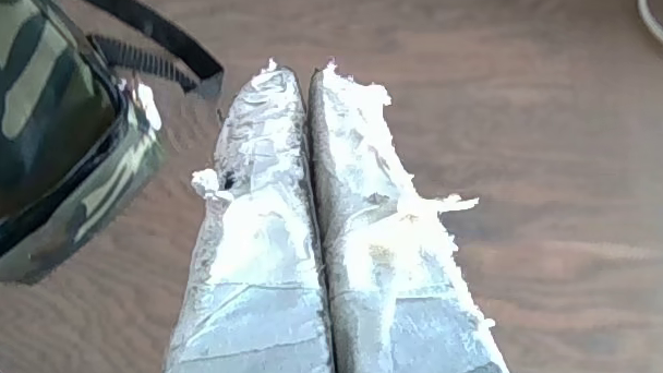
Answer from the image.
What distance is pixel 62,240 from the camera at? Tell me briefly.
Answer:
Roughly 22.1 inches from the viewpoint.
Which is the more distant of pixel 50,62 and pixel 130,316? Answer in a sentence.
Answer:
Pixel 130,316 is further.
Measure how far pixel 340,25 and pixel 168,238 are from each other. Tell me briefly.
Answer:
About 10.6 inches.
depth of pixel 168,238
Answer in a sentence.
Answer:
I'd say 25.9 inches.
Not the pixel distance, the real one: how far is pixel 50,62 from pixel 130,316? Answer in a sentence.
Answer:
I'd say 10.2 inches.
